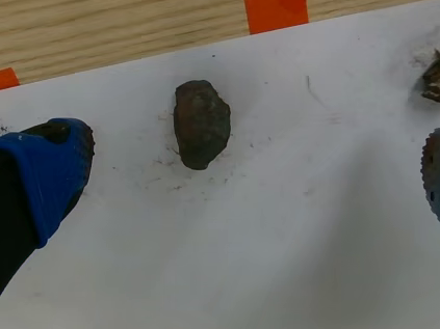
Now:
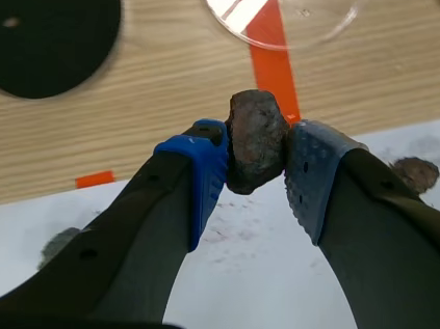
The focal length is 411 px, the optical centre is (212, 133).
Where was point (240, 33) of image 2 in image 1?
out of view
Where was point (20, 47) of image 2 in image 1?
out of view
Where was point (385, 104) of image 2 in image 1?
out of view
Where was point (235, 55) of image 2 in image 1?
out of view
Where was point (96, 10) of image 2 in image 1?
out of view
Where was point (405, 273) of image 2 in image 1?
on the gripper
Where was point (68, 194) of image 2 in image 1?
out of view
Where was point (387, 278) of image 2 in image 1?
on the gripper
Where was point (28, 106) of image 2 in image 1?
out of view
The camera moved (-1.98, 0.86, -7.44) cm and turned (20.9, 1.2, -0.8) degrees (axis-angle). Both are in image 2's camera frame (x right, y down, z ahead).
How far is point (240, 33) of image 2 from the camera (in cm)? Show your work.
In image 1: out of view, so can't triangulate
Estimated depth ≈ 21.6 cm
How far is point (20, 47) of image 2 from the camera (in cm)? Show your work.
In image 1: out of view, so can't triangulate
Estimated depth ≈ 20.8 cm
